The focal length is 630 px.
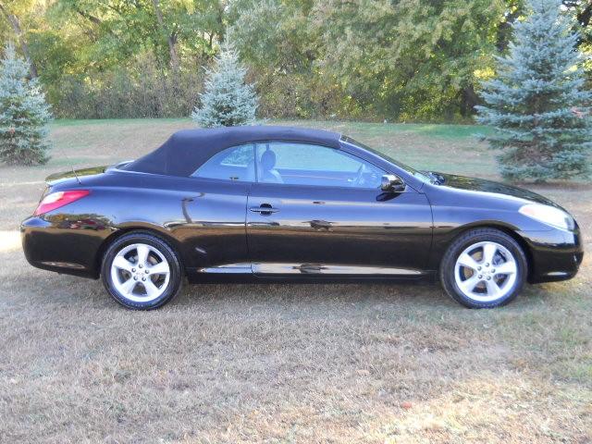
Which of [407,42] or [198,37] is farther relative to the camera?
[198,37]

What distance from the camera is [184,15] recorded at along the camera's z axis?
41094mm

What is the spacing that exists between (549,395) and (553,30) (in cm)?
976

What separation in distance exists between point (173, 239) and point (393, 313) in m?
1.81

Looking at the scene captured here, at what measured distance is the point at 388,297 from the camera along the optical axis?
210 inches

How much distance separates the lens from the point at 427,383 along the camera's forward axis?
3.60m

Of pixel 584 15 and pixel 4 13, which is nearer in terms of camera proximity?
pixel 584 15

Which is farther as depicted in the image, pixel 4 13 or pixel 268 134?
pixel 4 13

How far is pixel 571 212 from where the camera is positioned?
9.23 m

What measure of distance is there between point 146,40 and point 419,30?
2375 cm

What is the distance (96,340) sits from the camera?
436cm

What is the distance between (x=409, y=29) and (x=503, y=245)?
21027mm

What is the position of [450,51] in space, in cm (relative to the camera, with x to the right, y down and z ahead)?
(659, -730, 2702)

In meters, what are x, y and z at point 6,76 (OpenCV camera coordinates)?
(-7.90, -3.98, 17.27)

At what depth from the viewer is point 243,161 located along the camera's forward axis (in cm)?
511

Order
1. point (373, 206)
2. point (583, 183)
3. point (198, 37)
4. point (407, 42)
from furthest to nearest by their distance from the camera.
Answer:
1. point (198, 37)
2. point (407, 42)
3. point (583, 183)
4. point (373, 206)

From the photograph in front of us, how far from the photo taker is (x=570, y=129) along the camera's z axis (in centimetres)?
1181

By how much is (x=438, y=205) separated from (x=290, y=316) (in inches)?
56.2

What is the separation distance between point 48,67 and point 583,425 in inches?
1870

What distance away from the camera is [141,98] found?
34.2 metres

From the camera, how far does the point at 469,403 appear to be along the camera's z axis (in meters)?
3.34

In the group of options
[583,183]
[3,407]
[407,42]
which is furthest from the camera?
[407,42]

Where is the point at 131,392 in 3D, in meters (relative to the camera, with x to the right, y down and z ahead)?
(-0.92, 0.96, 3.56)
